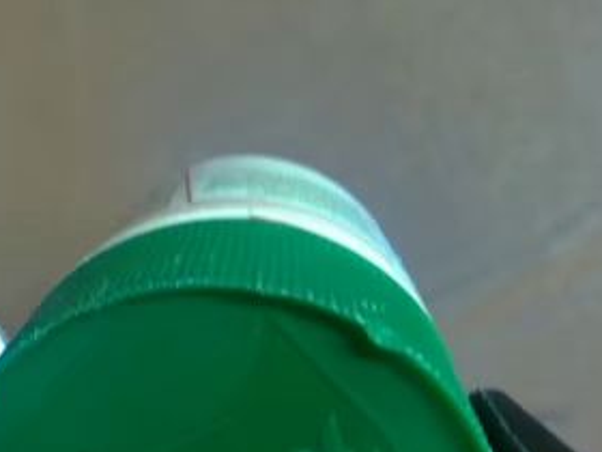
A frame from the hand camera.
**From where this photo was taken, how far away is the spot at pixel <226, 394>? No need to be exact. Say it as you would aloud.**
seventy-two millimetres

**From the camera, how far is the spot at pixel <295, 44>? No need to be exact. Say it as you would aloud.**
two hundred thirty millimetres

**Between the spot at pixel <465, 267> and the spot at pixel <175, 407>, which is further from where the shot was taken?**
the spot at pixel <465, 267>

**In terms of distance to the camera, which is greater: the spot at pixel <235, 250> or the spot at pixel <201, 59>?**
the spot at pixel <201, 59>

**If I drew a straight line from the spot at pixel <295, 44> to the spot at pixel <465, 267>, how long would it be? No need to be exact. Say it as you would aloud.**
ninety millimetres

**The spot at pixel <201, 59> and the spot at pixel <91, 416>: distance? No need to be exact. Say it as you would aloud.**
one hundred ninety-five millimetres

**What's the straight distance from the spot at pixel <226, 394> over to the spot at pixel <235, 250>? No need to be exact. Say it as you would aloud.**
sixteen millimetres

